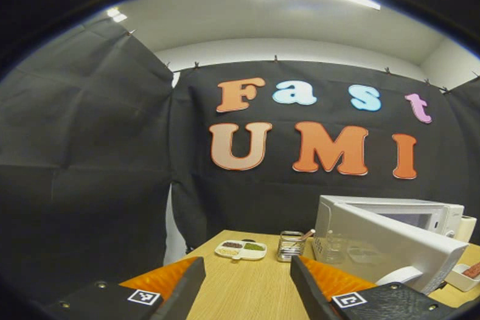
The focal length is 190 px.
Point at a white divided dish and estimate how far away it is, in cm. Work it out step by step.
Location: (238, 253)
Edges: (215, 248), (266, 252)
Size in pixels = √((266 - 215)² + (252 - 248)²) = 51 px
Actual size ≈ 16.6 cm
Distance from the camera = focal length · actual size / size in pixels = 190 · 16.6 / 51 = 61.8 cm
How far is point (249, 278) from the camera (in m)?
0.435
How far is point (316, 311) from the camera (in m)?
0.082
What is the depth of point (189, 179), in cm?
109.6
